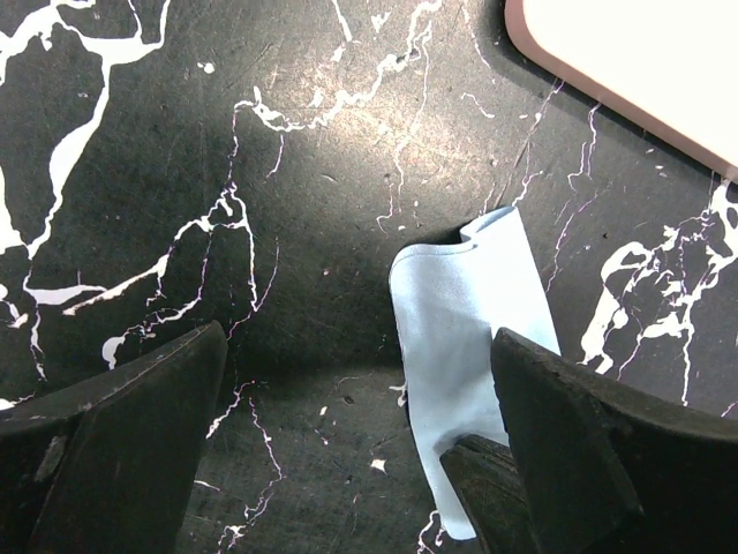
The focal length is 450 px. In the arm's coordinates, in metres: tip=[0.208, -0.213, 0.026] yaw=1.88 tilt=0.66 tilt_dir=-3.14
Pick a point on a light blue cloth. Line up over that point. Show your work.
Light blue cloth: pixel (462, 291)
Spot straight below the gripper: (349, 326)
Error right in the picture ≈ 0.039 m
Error up in the picture ≈ 0.012 m
Picture right, in the arm's axes = (cos(yaw), sin(yaw)) = (cos(1.88), sin(1.88)) = (-0.304, 0.953)
Picture up, in the arm's axes = (-sin(yaw), cos(yaw)) = (-0.953, -0.304)
Move = error right * picture right + error up * picture up = 0.039 * (-0.304, 0.953) + 0.012 * (-0.953, -0.304) = (-0.023, 0.034) m
Goal = tip + move = (0.208, -0.213) + (-0.023, 0.034) = (0.185, -0.179) m
Length of the move = sqrt((-0.023)^2 + 0.034^2) = 0.041 m
Already lined up (within 0.02 m)? 0.041 >= 0.02, so no
